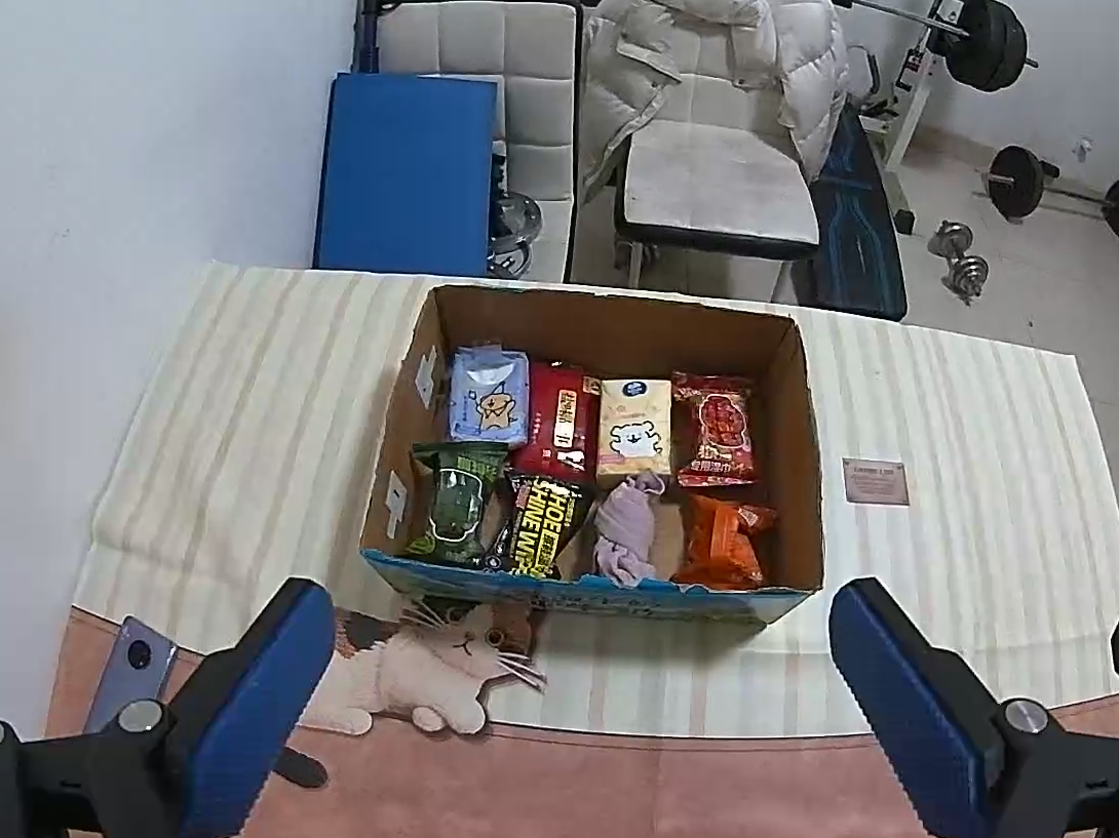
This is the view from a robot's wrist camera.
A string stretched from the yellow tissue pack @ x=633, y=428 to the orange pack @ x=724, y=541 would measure one hundred twenty-nine millimetres.
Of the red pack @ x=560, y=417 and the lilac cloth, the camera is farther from the red pack.
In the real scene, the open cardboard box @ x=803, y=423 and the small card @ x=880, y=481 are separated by one hundred fifty-nine millimetres, point to point.
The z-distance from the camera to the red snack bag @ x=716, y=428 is five hundred sixty-nine millimetres.
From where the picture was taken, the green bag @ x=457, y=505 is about five hundred five millimetres away.
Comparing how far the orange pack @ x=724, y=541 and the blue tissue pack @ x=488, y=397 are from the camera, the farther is the blue tissue pack.
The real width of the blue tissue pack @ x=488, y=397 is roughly seventy-seven millimetres.
